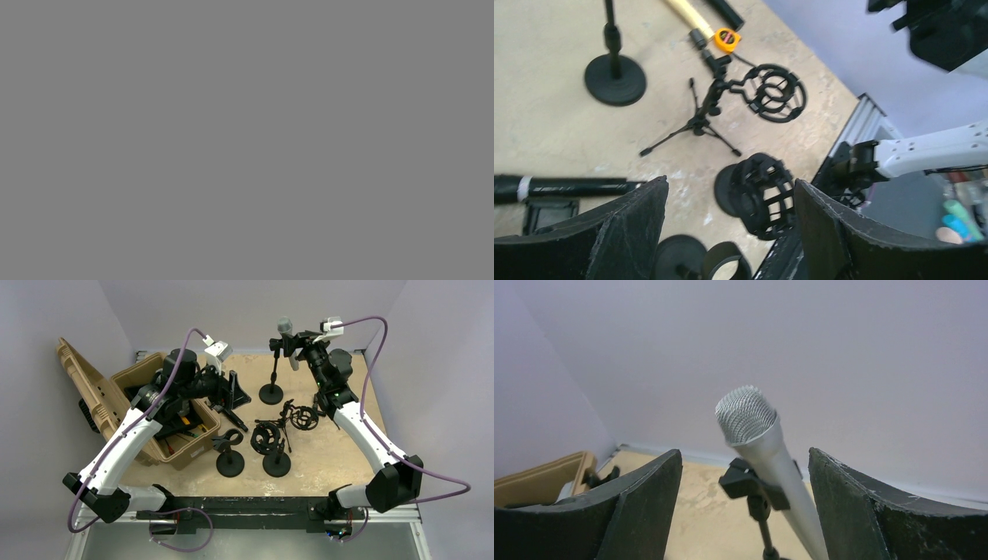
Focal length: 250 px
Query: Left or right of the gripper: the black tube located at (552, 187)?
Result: left
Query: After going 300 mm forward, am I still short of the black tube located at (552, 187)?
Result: no
